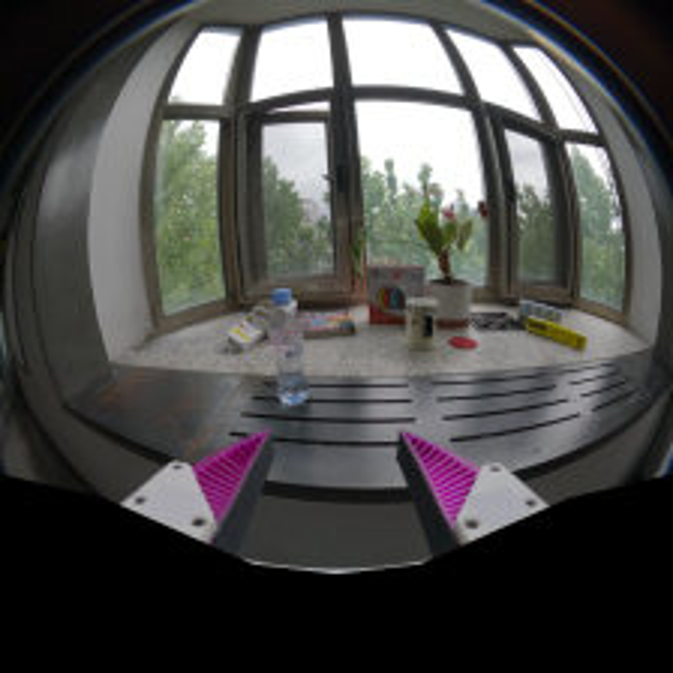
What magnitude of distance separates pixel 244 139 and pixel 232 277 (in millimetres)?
734

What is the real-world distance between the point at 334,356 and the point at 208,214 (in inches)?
39.46

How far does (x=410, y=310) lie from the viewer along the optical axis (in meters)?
0.680

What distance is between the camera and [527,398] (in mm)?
421

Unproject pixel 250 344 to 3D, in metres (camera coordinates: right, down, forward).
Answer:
(-0.266, 0.026, 0.784)

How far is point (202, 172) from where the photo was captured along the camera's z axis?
99.8cm

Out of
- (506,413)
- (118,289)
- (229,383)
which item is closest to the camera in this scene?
(506,413)

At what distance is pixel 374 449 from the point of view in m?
0.366

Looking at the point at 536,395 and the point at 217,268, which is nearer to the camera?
the point at 536,395

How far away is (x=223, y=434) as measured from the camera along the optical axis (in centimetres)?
40.4

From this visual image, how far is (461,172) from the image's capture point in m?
1.015

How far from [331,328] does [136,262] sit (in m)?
0.901

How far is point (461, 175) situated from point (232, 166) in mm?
1123

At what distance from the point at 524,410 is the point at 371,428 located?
12.27 inches

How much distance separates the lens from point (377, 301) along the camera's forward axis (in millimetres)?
928

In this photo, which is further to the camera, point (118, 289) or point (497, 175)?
point (497, 175)

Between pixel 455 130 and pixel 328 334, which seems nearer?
pixel 328 334

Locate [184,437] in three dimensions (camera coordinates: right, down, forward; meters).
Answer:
(-0.272, 0.182, 0.387)

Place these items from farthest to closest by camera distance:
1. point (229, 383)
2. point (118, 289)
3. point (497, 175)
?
1. point (497, 175)
2. point (118, 289)
3. point (229, 383)

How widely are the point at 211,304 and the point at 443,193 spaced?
49.81 inches

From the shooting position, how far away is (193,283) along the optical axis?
112.7 centimetres

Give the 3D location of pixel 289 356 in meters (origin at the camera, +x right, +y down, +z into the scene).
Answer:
(-0.083, 0.036, 0.457)

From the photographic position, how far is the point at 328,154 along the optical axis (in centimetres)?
105.6
